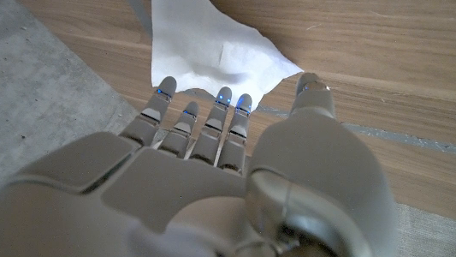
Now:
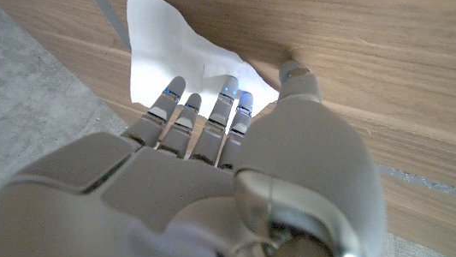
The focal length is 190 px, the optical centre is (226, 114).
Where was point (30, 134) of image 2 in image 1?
[64, 131]
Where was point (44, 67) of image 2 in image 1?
[72, 68]
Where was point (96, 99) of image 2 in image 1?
[117, 96]
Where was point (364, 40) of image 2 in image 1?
[376, 13]
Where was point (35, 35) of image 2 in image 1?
[65, 39]
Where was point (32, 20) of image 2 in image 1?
[63, 24]
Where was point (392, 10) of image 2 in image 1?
out of view
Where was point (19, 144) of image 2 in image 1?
[55, 140]
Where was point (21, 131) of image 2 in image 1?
[56, 129]
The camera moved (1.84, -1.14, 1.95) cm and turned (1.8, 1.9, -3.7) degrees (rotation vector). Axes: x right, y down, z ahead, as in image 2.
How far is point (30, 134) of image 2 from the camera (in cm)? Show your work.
Same point in image 1: (64, 131)
Lens distortion: small
Corrected for the turn = (64, 131) rotated by (-1.8, -1.9, 3.7) degrees = (51, 127)
Shift in x = 51 - 30 = 21 px
Pixels from centre = 51 - 226 = -175 px
Depth = (focal length × move right - pixels from centre × move ahead) / shift = (190 × 1.84 - (-175) × 1.95) / 21 = (349.6 - (-341.25)) / 21 = 690.85 / 21 = 32.9 cm
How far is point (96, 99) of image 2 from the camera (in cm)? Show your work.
Same point in image 1: (117, 96)
Lens distortion: small
Corrected for the turn = (117, 96) rotated by (-1.8, -1.9, 3.7) degrees = (110, 94)
Shift in x = 110 - 96 = 14 px
Pixels from centre = 110 - 226 = -116 px
Depth = (focal length × move right - pixels from centre × move ahead) / shift = (190 × 1.84 - (-116) × 1.95) / 14 = (349.6 - (-226.2)) / 14 = 575.8 / 14 = 41.1 cm
